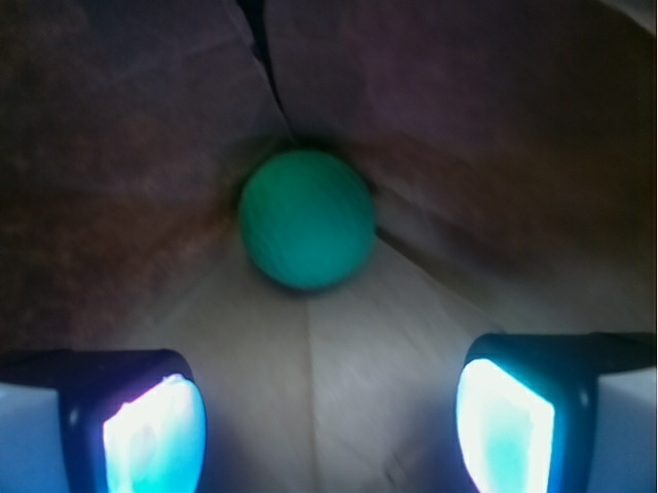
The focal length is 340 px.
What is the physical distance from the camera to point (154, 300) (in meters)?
0.116

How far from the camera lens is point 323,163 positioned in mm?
96

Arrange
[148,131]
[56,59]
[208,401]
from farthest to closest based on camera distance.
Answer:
[208,401]
[148,131]
[56,59]

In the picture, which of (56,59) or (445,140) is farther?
(445,140)

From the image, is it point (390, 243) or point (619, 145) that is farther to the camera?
point (390, 243)

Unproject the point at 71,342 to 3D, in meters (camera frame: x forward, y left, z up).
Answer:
(0.104, 0.077, -0.029)

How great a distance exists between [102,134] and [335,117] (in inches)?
2.35

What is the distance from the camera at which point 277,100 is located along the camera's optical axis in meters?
0.094

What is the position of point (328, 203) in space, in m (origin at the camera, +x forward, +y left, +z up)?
(0.093, -0.004, 0.013)

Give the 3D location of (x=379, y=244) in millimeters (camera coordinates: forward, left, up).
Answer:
(118, -23, 2)

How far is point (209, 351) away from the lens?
0.110 m

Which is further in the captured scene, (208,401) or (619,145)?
(208,401)

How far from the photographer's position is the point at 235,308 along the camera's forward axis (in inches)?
4.54

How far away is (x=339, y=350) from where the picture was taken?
0.105 meters

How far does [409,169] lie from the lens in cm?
10.4

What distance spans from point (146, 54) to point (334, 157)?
55mm

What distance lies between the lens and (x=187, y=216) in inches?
4.23

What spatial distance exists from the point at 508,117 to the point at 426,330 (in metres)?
0.063

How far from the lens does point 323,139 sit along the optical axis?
0.338ft

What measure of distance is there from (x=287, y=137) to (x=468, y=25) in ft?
0.184

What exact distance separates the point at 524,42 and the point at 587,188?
0.129ft

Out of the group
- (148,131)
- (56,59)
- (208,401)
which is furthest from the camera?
(208,401)
